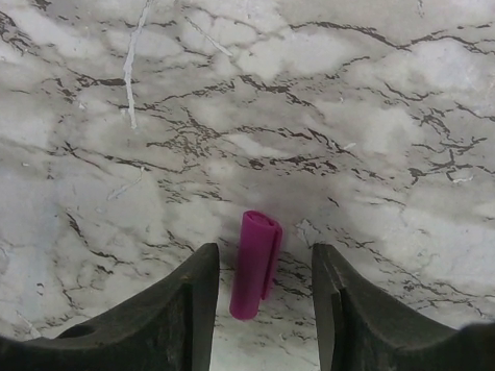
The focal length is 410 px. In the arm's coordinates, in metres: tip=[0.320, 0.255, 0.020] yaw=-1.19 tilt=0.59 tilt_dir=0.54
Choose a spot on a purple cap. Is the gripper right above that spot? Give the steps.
Purple cap: pixel (260, 230)
Going straight down, the gripper lands at: (265, 251)
Error right in the picture ≈ -0.002 m
Error up in the picture ≈ 0.009 m
Picture right, in the arm's axes = (cos(yaw), sin(yaw)) = (cos(-1.19), sin(-1.19)) = (0.372, -0.928)
Picture up, in the arm's axes = (-sin(yaw), cos(yaw)) = (0.928, 0.372)
Move = error right * picture right + error up * picture up = -0.002 * (0.372, -0.928) + 0.009 * (0.928, 0.372) = (0.008, 0.005) m
New position = tip + move = (0.320, 0.255) + (0.008, 0.005) = (0.328, 0.260) m
Distance to move = sqrt(0.008^2 + 0.005^2) = 0.009 m
Lined up (within 0.02 m)? 0.009 < 0.02, so yes
